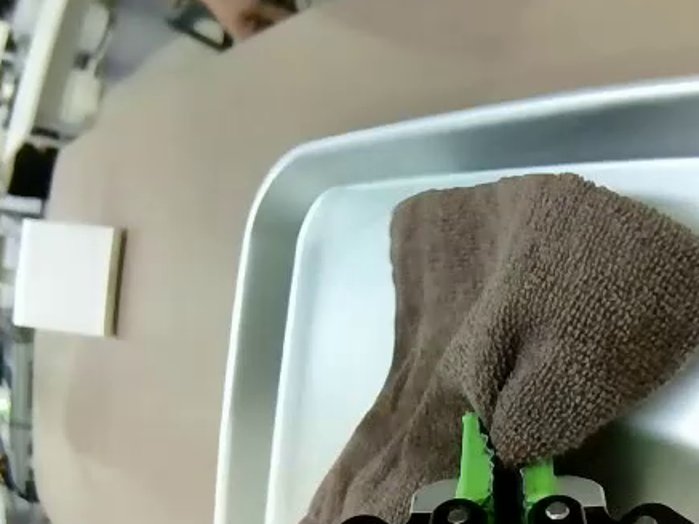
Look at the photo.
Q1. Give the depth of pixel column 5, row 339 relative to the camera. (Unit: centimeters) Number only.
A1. 204.2

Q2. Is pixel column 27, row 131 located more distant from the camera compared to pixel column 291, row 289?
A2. Yep.

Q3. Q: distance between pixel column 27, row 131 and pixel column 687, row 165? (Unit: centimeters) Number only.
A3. 163.8

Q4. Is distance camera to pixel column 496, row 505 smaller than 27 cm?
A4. Yep.

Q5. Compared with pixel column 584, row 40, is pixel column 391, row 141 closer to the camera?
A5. Nope.

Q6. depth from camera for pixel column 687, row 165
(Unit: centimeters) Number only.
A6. 15.9

